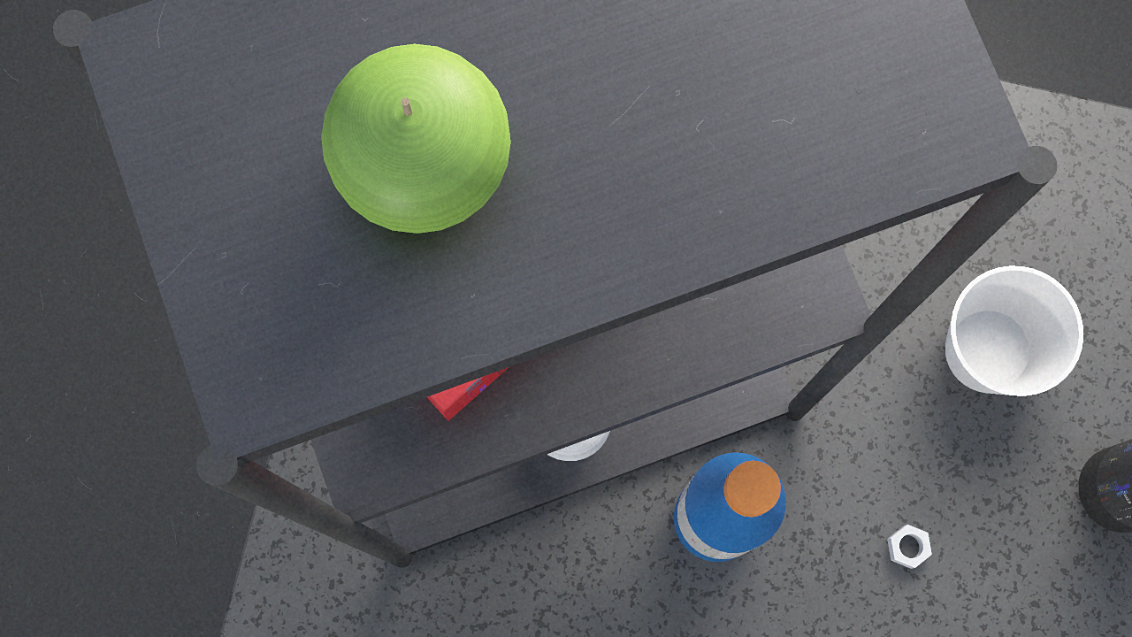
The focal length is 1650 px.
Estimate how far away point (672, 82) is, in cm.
56.2
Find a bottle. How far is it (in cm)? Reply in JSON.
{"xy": [730, 507], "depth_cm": 93.3}
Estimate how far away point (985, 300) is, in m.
1.143
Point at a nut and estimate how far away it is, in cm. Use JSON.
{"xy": [921, 542], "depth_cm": 112.5}
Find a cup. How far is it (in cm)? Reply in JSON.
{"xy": [1013, 333], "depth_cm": 116.0}
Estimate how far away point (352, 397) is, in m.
0.542
